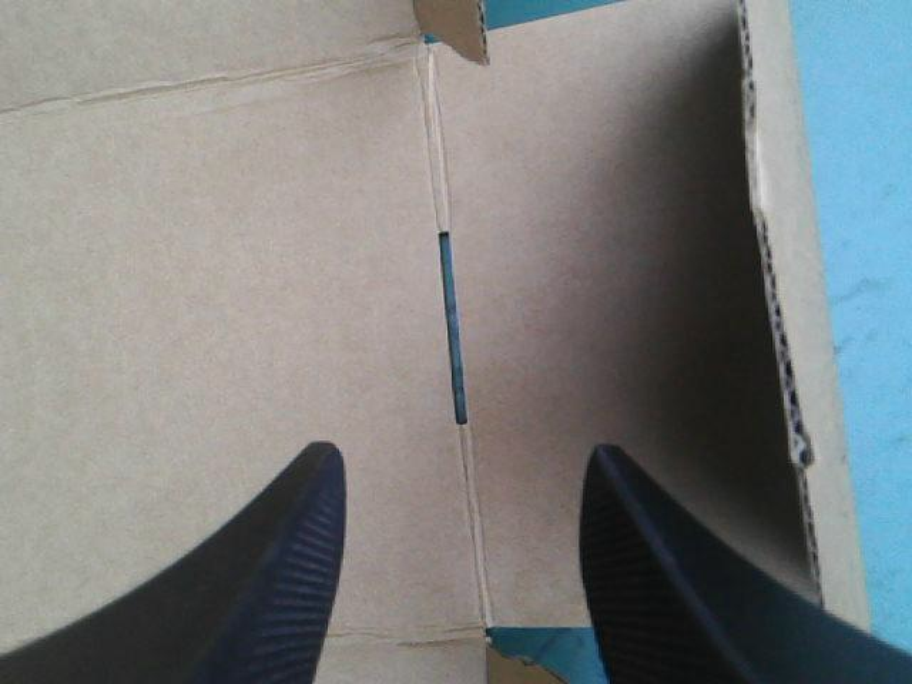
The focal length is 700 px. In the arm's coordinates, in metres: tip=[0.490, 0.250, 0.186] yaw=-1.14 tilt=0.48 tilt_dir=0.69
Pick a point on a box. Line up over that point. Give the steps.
Box: pixel (242, 185)
Spot straight below the gripper: (498, 445)
Offset right in the picture ≈ -0.086 m
Offset up in the picture ≈ 0.084 m
Picture right, in the arm's axes = (cos(yaw), sin(yaw)) = (cos(-1.14), sin(-1.14)) = (0.418, -0.909)
Picture up, in the arm's axes = (-sin(yaw), cos(yaw)) = (0.909, 0.418)
Move = offset right × picture right + offset up × picture up = -0.086 × (0.418, -0.909) + 0.084 × (0.909, 0.418) = (0.040, 0.113) m
New position = tip + move = (0.490, 0.250) + (0.040, 0.113) = (0.530, 0.363) m
Length of the move = √(0.040² + 0.113²) = 0.120 m
Lined up to begin with (within 0.02 m)? 0.120 ≥ 0.02, so no
